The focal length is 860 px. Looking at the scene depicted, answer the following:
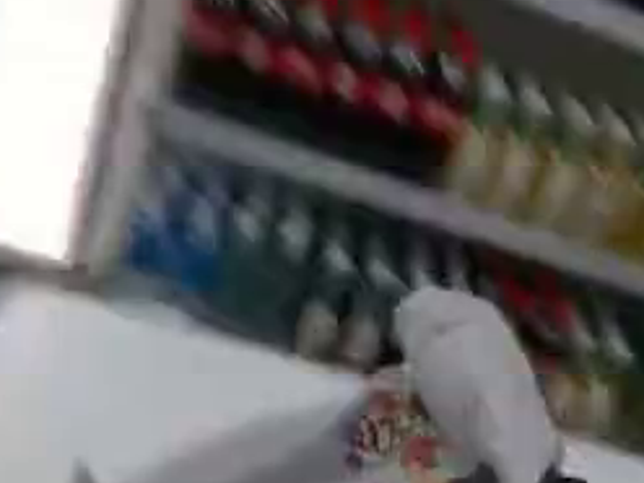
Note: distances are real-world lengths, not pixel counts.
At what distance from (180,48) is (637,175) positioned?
0.728 meters

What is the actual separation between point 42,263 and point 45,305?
1.551 metres

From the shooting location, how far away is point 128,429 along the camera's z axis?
19.29 inches

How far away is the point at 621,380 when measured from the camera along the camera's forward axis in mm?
1437

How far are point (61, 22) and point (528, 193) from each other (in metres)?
1.065

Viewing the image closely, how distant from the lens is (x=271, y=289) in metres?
1.383

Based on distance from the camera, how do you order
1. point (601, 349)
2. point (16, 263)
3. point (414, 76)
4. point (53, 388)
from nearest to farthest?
point (53, 388) < point (414, 76) < point (601, 349) < point (16, 263)

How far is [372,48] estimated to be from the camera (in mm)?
1275

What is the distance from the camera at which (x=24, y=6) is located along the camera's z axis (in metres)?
1.863

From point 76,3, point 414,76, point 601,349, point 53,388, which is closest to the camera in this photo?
point 53,388

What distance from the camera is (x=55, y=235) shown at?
6.688 ft

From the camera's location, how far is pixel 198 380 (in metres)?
0.552

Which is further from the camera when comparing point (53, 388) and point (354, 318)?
point (354, 318)

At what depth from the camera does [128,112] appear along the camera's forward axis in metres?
1.251

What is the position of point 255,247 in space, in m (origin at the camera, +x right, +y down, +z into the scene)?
(-0.096, 0.011, 1.362)

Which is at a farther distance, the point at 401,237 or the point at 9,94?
the point at 9,94

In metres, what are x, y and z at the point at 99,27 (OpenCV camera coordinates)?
(-0.440, -0.434, 1.864)

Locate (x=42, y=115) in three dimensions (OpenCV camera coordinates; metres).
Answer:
(-0.574, -0.262, 1.937)

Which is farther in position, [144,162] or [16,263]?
[16,263]

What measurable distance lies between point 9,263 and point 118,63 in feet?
3.362

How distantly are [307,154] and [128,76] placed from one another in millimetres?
264

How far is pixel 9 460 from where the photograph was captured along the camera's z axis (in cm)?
44.2

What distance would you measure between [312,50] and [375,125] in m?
0.146
